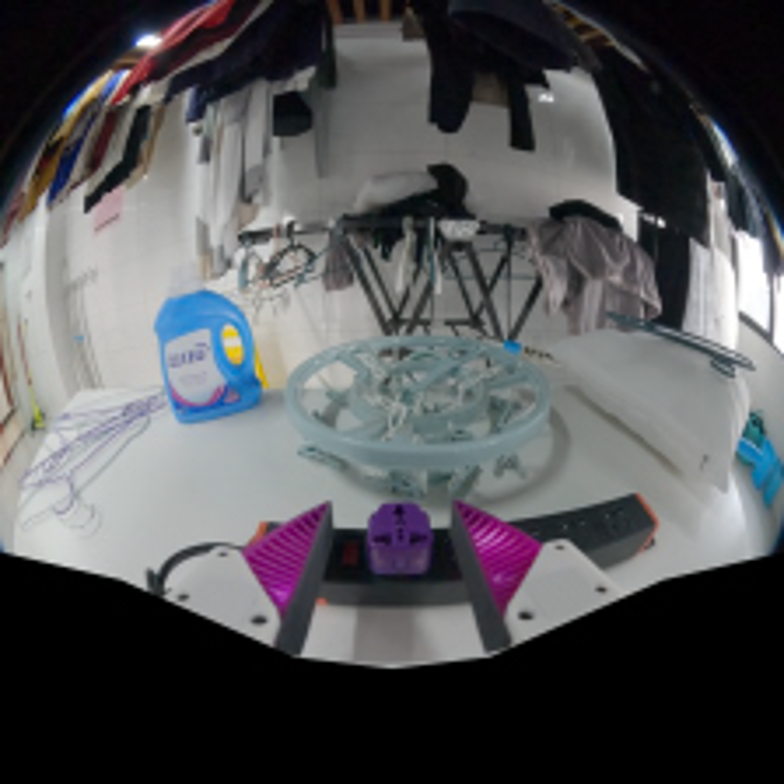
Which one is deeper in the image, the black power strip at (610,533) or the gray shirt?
the gray shirt

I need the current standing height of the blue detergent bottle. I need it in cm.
18.2 cm

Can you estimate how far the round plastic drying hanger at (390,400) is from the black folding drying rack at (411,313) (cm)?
112.5 cm

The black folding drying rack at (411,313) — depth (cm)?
144.3 cm

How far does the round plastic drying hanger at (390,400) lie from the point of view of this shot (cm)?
39.1 cm

